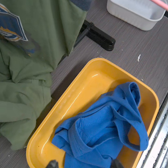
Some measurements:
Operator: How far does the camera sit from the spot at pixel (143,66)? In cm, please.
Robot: About 54.3 centimetres
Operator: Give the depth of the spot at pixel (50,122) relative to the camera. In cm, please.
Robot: About 38.3 centimetres
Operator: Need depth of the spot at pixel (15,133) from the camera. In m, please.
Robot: About 0.313 metres
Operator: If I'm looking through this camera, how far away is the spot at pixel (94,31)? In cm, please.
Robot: About 53.8 centimetres
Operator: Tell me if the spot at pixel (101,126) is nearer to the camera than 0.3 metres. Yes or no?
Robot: No
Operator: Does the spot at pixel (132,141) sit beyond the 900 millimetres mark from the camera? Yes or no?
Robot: No
